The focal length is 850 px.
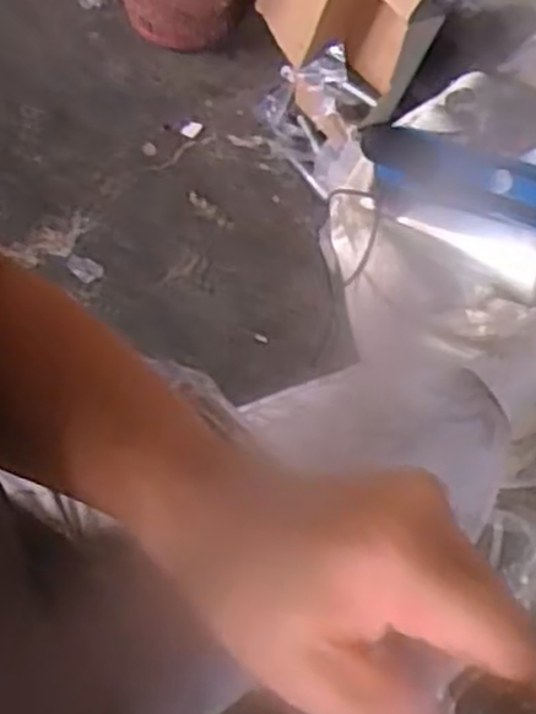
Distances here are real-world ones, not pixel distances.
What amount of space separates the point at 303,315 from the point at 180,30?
57.1 centimetres

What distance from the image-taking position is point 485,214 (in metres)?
0.83

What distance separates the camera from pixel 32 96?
142.5 cm

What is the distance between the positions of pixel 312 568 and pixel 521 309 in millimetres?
592

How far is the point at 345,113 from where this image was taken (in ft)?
4.16

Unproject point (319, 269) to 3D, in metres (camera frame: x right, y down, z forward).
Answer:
(0.077, -0.131, 1.260)

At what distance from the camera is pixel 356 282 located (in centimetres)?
87.8

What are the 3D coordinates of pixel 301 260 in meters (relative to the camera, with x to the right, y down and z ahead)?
(0.050, -0.145, 1.270)

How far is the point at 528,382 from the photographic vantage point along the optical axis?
88.4 centimetres

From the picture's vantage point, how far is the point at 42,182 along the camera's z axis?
1349mm

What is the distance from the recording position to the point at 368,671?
268 mm

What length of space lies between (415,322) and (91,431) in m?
0.55

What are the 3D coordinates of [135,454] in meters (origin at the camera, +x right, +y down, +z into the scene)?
(-0.048, 0.035, 0.329)

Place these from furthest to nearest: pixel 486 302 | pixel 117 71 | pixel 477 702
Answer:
1. pixel 117 71
2. pixel 486 302
3. pixel 477 702

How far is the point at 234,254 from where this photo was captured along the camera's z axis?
1.30 metres

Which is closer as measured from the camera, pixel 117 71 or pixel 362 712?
pixel 362 712

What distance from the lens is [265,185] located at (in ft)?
4.47

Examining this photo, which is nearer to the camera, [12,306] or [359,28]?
[12,306]

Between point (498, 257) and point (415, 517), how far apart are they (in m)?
0.60

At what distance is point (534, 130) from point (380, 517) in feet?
2.44

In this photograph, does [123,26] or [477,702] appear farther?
[123,26]

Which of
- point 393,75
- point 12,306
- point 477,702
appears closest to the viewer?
point 477,702

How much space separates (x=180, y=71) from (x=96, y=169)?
0.769 feet
